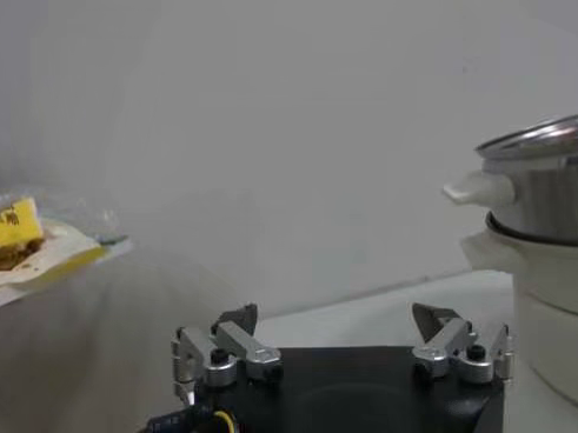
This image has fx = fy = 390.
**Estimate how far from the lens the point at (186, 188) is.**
68.7 cm.

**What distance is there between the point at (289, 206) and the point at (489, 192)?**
39.9 cm.

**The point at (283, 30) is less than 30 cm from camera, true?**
No.

